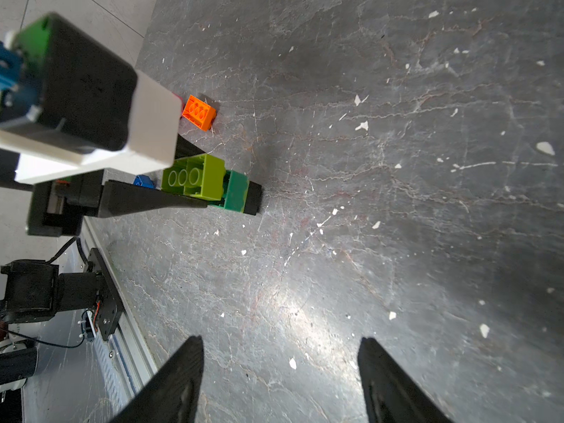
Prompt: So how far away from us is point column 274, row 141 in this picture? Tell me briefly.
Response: Around 263 mm.

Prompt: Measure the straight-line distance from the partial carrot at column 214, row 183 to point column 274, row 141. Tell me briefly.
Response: approx 93 mm

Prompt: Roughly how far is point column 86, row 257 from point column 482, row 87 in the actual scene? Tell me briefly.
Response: It's about 727 mm.

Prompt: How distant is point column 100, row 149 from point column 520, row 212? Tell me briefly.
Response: About 215 mm apart.

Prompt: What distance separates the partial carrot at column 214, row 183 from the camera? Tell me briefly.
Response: 201 mm, roughly.

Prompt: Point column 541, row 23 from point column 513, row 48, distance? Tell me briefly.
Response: They're about 16 mm apart.

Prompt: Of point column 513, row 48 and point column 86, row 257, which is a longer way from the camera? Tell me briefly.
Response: The more distant is point column 86, row 257.

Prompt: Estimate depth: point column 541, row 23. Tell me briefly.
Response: It's 145 mm away.

